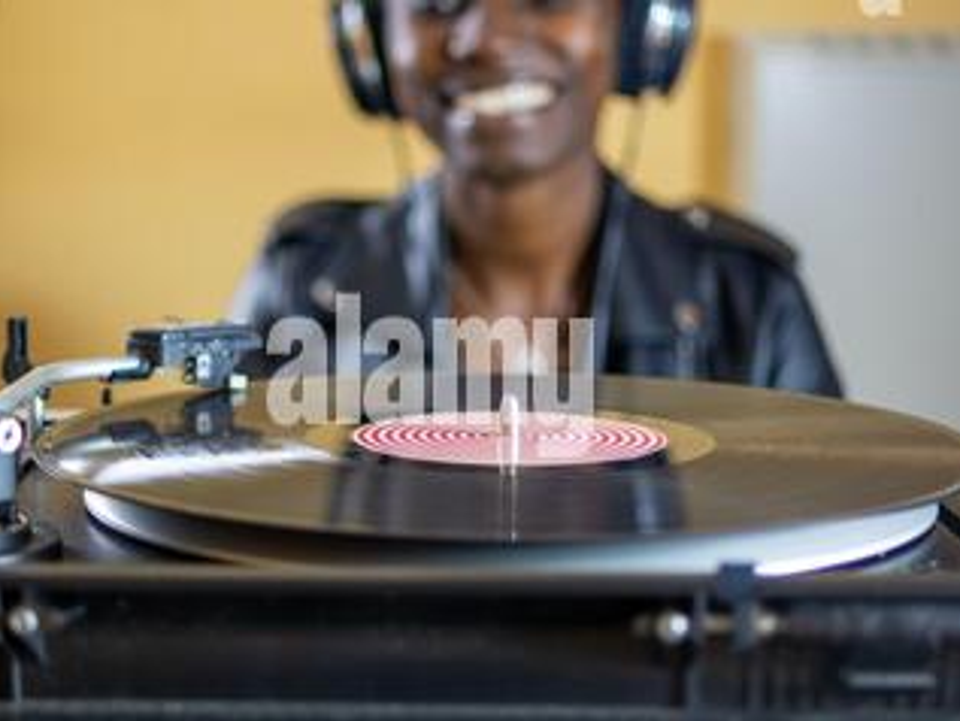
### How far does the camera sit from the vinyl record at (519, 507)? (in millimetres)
About 749 mm.

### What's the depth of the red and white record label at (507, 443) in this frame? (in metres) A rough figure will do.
About 0.81 m.

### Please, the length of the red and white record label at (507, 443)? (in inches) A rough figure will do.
About 4 in.

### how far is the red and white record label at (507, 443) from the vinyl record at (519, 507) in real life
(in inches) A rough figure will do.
About 3 in.

